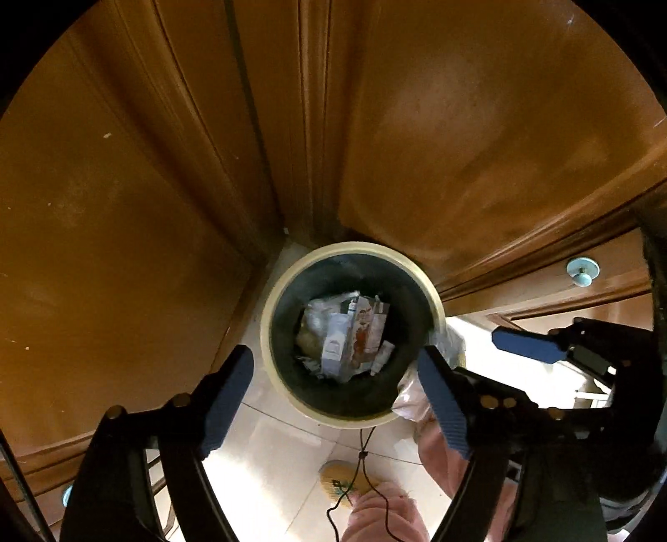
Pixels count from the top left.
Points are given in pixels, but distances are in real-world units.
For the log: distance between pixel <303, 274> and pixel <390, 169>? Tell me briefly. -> Between pixel <303, 274> and pixel <390, 169>, the distance is 18.7 cm.
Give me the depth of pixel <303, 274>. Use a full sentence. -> The distance from the camera to pixel <303, 274> comes out to 34.2 cm.
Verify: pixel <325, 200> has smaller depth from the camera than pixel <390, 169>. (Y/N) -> N.
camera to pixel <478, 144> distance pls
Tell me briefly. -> The camera sees pixel <478, 144> at a depth of 13.2 cm.
